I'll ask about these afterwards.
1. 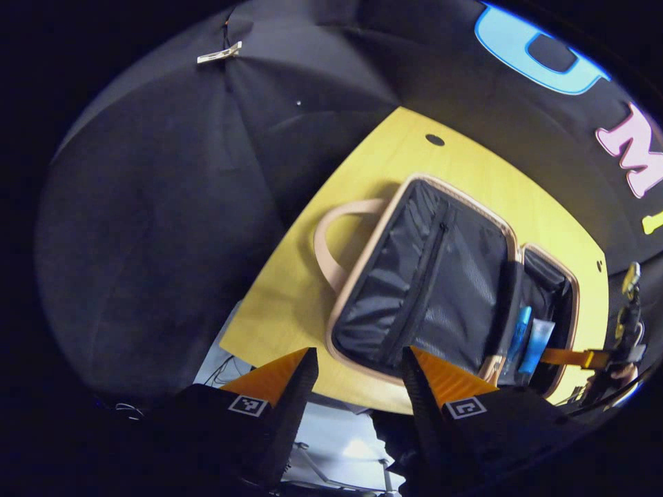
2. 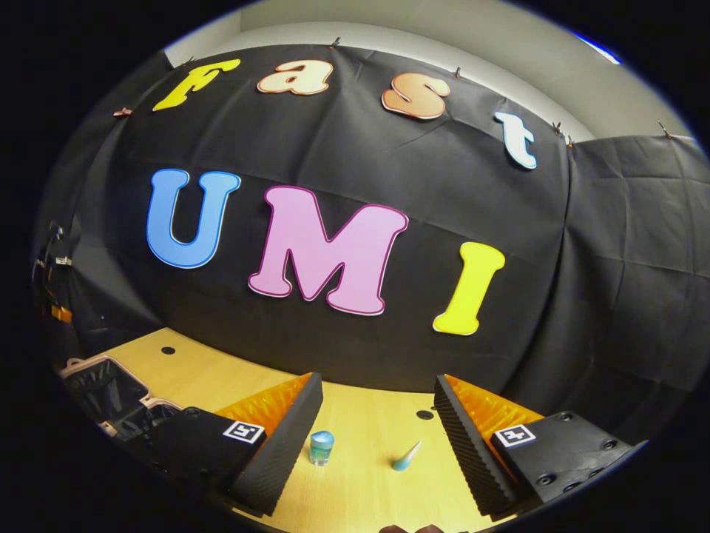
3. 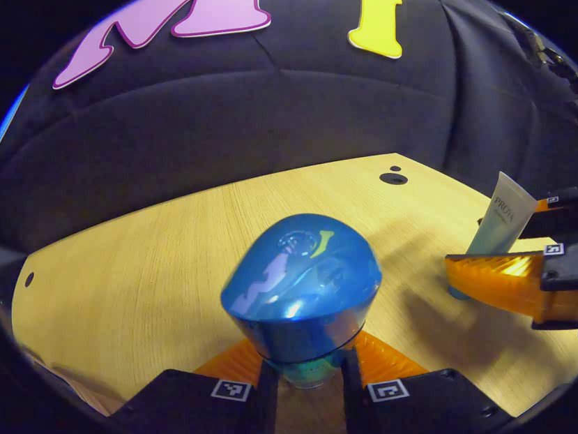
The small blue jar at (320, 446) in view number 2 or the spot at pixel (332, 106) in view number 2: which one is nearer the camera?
small blue jar at (320, 446) in view number 2
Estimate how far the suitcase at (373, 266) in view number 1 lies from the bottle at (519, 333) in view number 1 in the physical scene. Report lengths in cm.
27.9
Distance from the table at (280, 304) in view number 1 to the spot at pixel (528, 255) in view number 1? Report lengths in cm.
41.4
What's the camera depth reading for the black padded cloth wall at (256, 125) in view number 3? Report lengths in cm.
36.2
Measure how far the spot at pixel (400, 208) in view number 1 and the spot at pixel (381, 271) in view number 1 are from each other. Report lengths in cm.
10.3
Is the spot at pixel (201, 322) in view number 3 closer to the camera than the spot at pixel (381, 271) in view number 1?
yes
